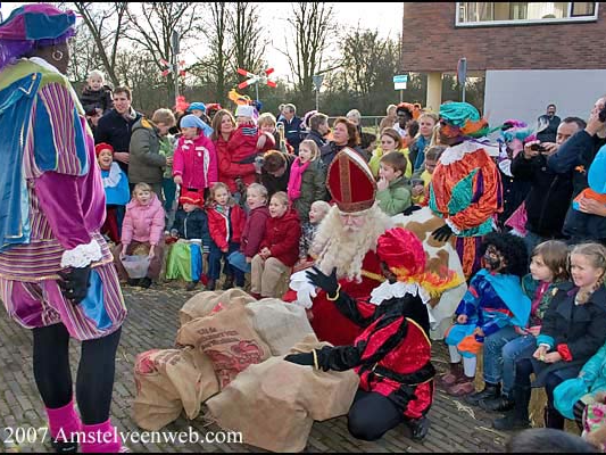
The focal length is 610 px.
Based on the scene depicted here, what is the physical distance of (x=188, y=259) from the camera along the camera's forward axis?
591 centimetres

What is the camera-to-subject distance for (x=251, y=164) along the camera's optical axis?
20.7 feet

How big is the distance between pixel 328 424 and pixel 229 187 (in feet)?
11.4

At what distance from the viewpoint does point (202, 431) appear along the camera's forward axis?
3.24m

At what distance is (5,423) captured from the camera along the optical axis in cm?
326

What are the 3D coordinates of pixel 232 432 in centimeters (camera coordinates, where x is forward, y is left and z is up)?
(312, 36, -105)

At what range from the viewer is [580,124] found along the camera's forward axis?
462 centimetres

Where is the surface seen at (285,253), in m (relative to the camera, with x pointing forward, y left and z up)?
(5.28, 0.15, -0.22)

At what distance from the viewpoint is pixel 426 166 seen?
556 cm

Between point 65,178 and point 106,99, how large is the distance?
4.93 metres

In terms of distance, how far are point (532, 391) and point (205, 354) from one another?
1832 millimetres

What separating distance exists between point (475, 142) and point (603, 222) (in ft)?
4.32

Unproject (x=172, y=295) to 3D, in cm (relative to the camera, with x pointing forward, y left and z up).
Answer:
(570, 123, -64)

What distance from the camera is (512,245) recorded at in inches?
146

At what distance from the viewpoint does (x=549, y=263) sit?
3413mm

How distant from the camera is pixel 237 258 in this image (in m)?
5.65

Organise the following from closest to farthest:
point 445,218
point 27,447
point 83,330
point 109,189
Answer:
1. point 83,330
2. point 27,447
3. point 445,218
4. point 109,189

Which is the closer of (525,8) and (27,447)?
(27,447)

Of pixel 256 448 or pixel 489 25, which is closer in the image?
pixel 256 448

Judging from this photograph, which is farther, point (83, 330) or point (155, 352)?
point (155, 352)

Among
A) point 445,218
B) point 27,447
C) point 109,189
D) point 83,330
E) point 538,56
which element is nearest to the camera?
point 83,330

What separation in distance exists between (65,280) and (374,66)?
23.3 m

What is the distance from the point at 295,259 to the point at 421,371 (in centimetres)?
230
